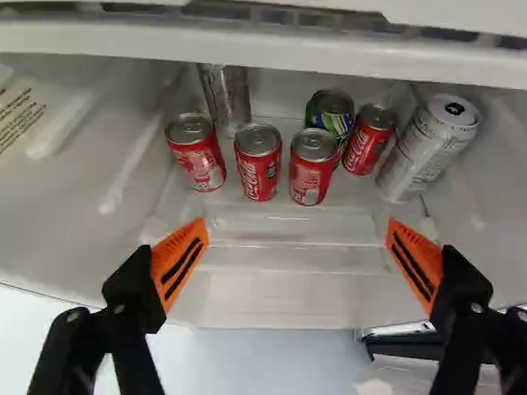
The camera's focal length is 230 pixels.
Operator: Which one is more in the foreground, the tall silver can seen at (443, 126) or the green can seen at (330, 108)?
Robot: tall silver can
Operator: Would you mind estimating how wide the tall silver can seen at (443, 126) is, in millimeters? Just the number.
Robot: 64
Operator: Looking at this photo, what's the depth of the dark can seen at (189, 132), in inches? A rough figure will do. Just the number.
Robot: 10
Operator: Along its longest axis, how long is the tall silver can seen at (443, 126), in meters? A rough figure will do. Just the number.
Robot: 0.15
